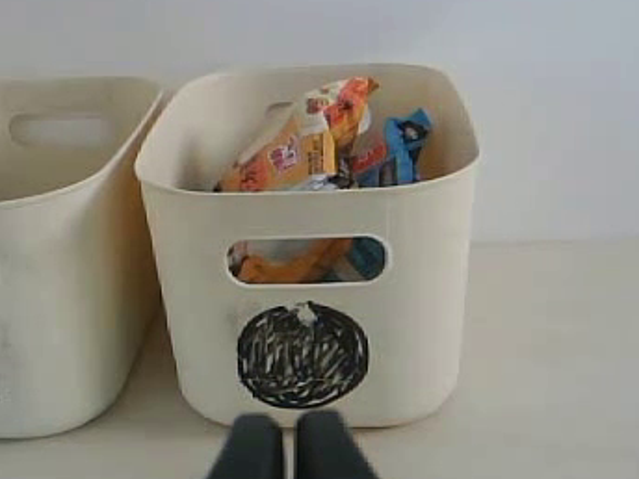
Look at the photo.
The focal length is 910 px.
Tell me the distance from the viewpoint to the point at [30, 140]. I'd say 66.5cm.
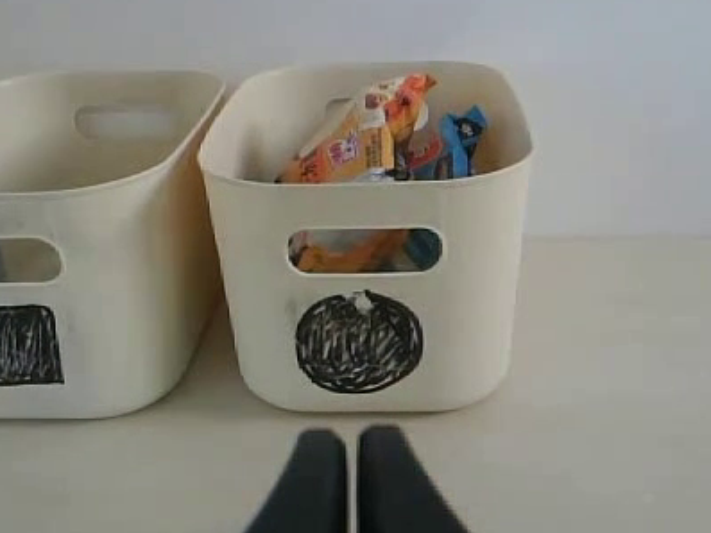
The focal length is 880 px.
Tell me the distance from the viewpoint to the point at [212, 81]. I'd say 62.7cm.
